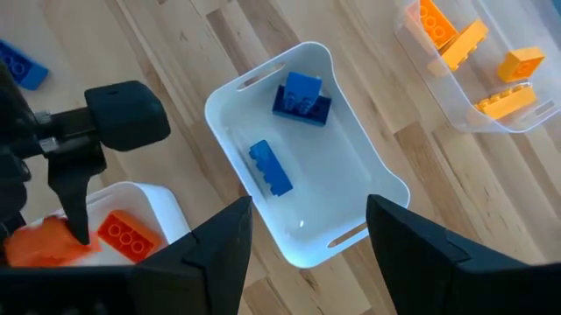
Q: Regarding the picture, is the red block at [125, 233] down or up from the blue block at [261, 154]?
A: down
Q: which direction does the blue block at [261, 154] need to be dragged to reach the red block at [125, 233], right or left?
A: left
